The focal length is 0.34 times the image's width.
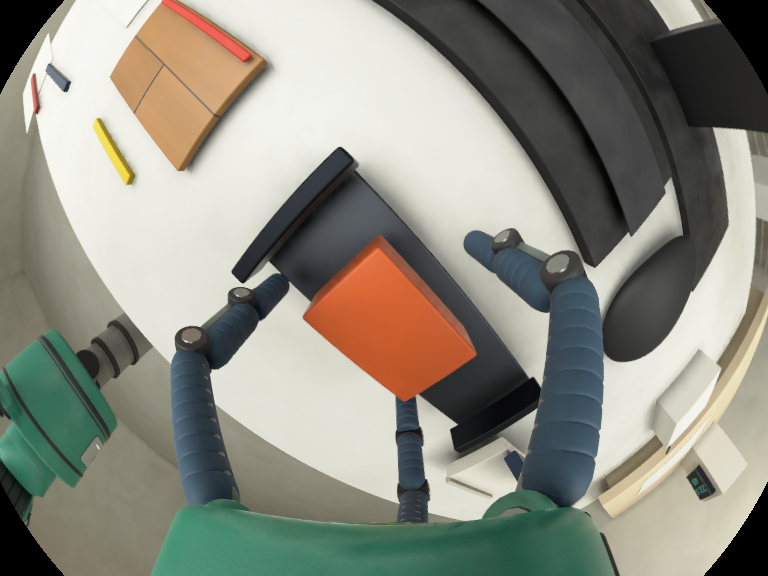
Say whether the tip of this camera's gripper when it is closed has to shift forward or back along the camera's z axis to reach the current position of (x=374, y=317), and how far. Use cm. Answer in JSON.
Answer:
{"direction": "back", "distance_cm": 2.8}

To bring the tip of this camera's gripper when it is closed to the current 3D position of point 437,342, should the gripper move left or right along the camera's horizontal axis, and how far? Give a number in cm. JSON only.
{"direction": "right", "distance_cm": 3.0}

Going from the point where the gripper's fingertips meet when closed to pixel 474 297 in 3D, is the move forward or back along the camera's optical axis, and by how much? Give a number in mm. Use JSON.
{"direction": "forward", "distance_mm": 52}

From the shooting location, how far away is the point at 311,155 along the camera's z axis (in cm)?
17.4

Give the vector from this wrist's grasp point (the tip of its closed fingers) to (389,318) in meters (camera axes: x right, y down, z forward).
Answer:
(0.002, -0.001, -0.027)

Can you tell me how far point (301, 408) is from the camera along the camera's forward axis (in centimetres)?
27.5

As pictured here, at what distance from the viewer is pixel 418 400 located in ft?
0.873

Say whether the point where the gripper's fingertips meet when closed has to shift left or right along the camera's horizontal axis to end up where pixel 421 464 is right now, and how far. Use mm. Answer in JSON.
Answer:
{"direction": "right", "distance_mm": 21}

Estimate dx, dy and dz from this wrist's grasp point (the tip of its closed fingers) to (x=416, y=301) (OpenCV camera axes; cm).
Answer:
(1.6, -1.0, -3.1)

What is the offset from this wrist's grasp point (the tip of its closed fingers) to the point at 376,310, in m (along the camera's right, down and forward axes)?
(-0.005, -0.006, -0.029)

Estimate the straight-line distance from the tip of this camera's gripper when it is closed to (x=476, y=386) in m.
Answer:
0.125

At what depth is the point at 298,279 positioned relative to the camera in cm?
18.1

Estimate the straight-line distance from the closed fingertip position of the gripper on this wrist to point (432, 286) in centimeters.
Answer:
4.1

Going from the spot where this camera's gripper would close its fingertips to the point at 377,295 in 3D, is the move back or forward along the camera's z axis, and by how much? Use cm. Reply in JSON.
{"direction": "back", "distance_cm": 3.3}

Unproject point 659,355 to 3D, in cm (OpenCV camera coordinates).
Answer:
(48.8, 12.0, 26.0)

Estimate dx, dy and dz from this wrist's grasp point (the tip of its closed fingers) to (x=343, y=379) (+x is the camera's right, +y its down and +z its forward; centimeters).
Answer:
(-4.3, 7.7, 8.9)

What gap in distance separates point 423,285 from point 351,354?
2.32 inches

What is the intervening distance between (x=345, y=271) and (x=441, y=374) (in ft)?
0.283

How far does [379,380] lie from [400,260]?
7.5cm

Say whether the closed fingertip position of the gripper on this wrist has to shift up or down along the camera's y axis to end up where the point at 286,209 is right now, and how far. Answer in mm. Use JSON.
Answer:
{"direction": "up", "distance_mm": 59}
